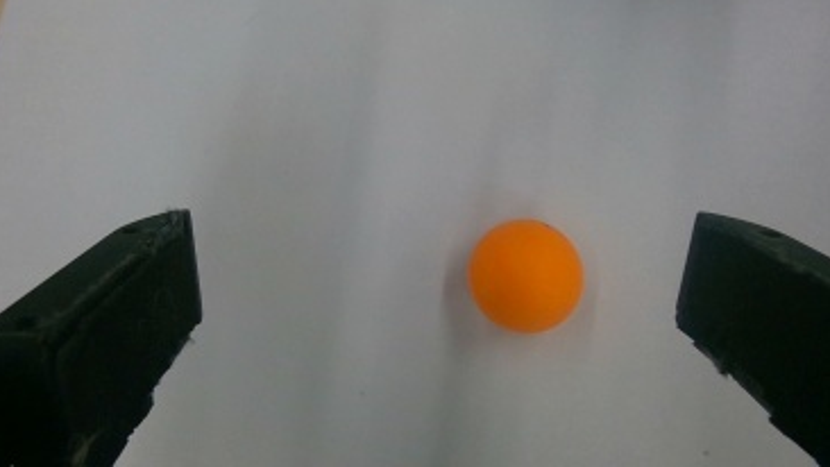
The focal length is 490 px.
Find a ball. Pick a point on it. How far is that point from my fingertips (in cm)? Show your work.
Where the fingertips would meet: at (436, 227), depth: about 11.4 cm
Ball: at (527, 273), depth: about 16.2 cm
Forward = object depth - fingertip depth = 16.2 - 11.4 = 4.8 cm
Right of the fingertips: about 3.4 cm
Down from the fingertips: about 1.8 cm
Straight-line distance = sqrt(forward^2 + right^2 + down^2) = sqrt(4.8^2 + 3.4^2 + 1.8^2) = 6.2 cm
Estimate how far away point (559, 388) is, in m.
0.188
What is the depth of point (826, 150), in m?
0.186
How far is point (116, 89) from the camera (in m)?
0.258
